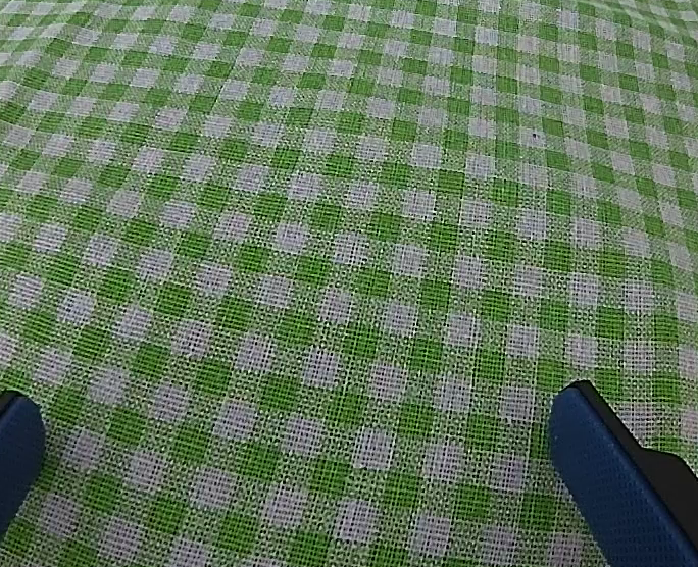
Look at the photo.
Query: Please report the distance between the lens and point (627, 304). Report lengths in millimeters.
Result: 138 mm.
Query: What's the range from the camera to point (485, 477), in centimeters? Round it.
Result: 12 cm.
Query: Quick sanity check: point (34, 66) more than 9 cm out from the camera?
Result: Yes.
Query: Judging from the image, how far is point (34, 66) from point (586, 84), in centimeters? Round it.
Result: 17 cm.
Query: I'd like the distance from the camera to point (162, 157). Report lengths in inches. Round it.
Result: 6 in.
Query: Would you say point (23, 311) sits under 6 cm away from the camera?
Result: No.
